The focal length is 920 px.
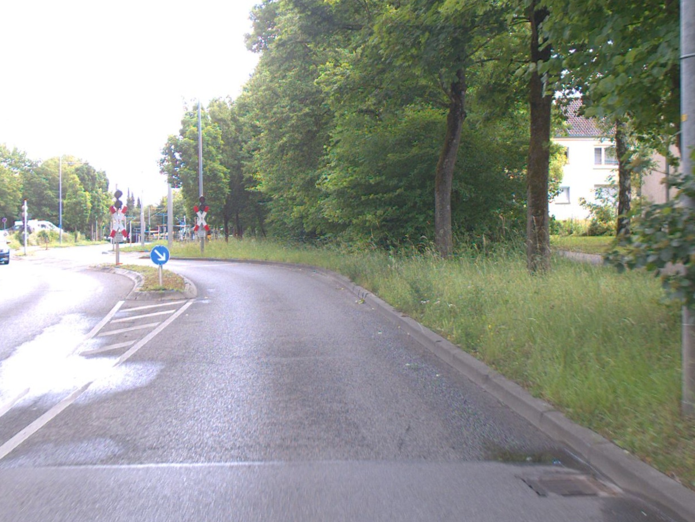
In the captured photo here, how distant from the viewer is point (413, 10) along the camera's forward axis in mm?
19170

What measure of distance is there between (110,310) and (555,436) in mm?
11545

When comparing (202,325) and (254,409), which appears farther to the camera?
(202,325)

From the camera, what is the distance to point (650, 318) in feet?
32.3

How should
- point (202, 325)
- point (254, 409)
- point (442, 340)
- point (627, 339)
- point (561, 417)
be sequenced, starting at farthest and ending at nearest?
point (202, 325), point (442, 340), point (627, 339), point (254, 409), point (561, 417)

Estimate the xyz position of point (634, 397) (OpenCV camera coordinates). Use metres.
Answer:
(2.07, 0.94, 6.77)

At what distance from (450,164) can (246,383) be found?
1537cm

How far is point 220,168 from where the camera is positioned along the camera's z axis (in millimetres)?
54660

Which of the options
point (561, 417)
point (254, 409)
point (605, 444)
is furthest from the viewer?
point (254, 409)

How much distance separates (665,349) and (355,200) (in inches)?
745

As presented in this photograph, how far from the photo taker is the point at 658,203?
634 centimetres

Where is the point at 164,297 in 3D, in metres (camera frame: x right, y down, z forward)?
(-3.81, 0.72, 19.01)

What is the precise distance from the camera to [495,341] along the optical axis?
9512mm

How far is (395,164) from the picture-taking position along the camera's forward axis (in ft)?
82.4

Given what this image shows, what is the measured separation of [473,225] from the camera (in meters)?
25.6

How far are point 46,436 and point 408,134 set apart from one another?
2177cm

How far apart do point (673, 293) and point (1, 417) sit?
16.9 feet

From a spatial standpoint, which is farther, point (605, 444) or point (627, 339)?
point (627, 339)

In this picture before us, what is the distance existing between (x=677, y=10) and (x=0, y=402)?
761 centimetres

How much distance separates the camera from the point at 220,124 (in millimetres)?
63036

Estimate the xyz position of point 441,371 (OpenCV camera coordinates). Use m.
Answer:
(0.96, 1.08, 9.53)

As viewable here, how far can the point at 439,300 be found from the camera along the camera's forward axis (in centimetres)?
1294

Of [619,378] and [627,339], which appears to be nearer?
[619,378]
